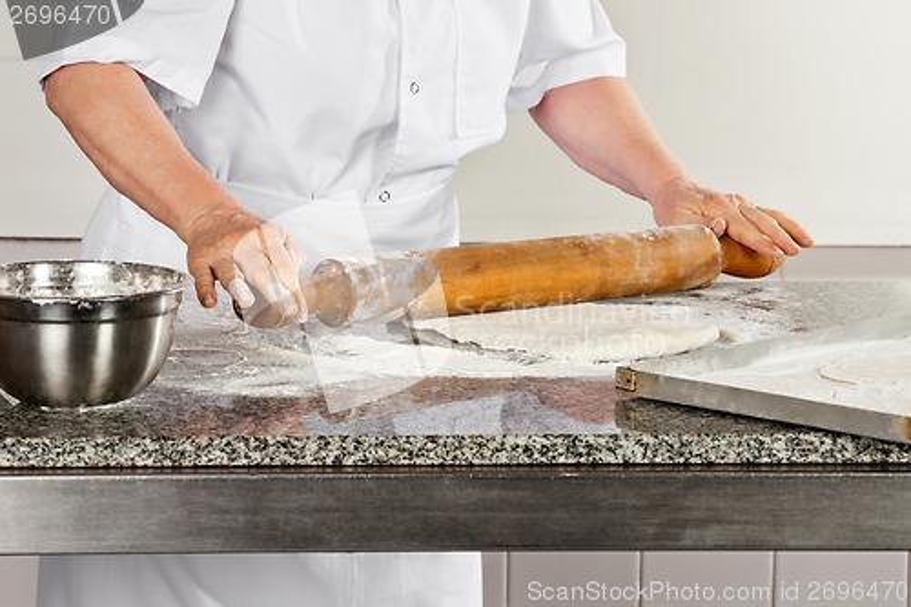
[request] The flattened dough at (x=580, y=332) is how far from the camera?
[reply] The camera is 2313 millimetres from the flattened dough at (x=580, y=332).
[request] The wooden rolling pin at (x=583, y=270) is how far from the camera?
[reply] The camera is 2422 millimetres from the wooden rolling pin at (x=583, y=270).
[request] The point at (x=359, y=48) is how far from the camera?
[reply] The camera is 2657 millimetres from the point at (x=359, y=48).
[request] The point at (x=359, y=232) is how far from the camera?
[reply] The camera is 2675 millimetres from the point at (x=359, y=232).
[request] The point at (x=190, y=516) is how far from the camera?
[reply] The camera is 1893 millimetres from the point at (x=190, y=516).
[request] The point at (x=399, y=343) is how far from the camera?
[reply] The camera is 2250 millimetres from the point at (x=399, y=343).
